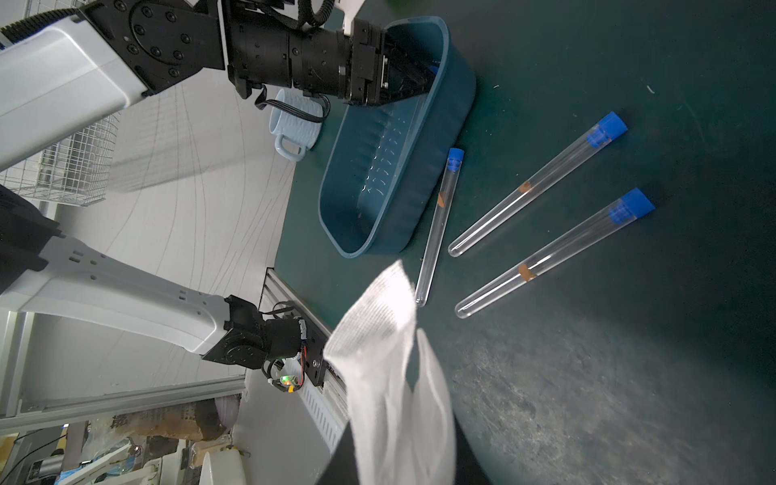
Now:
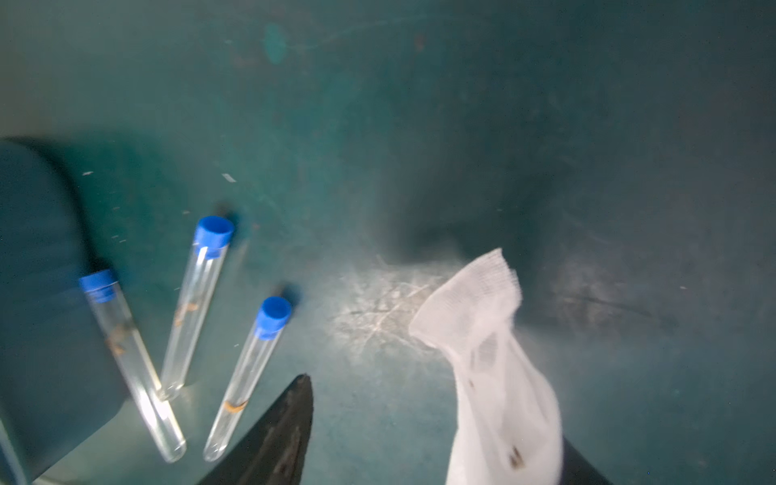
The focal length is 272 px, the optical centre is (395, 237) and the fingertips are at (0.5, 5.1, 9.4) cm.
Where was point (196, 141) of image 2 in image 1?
[629, 61]
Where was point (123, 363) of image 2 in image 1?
[438, 214]
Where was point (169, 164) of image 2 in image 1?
[583, 80]
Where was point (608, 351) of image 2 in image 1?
out of view
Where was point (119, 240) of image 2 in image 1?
[488, 133]
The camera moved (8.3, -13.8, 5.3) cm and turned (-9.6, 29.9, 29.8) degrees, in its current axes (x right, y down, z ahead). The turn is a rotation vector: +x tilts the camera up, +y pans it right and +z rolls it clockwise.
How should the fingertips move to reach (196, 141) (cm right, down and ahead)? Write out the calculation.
In image 1: (629, 61)
Lens distortion: small
With the camera's turn undone = (629, 61) rotated by (9.6, -29.9, -29.8) degrees = (354, -28)
Shift in y = -28 - 141 = -169 px
Pixels from centre = -28 - 237 = -265 px
Depth = (focal length * move down - pixels from centre * move ahead) / shift = (272 * (-13.8) - (-265) * 5.3) / (-169) = (-3753.6 - (-1404.5)) / (-169) = -2349.1 / (-169) = 13.9 cm
Right of the camera ≈ -10.2 cm
Down from the camera ≈ -4.6 cm
From the fingertips = (right, down, depth) - fingertips = (-10.2, -4.6, 13.9) - (0.5, 5.1, 9.4) = (-10.7, -9.7, 4.5) cm
Is that point where the fingertips would close? no
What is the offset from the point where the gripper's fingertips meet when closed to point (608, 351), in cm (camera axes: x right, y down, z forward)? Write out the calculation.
In image 1: out of view, so can't triangulate
Depth by eye ≈ 10.9 cm
Right of the camera ≈ 8.5 cm
Down from the camera ≈ 4.3 cm
From the fingertips = (right, down, depth) - fingertips = (8.5, 4.3, 10.9) - (0.5, 5.1, 9.4) = (8.0, -0.8, 1.5) cm
Is that point where the fingertips would close? no
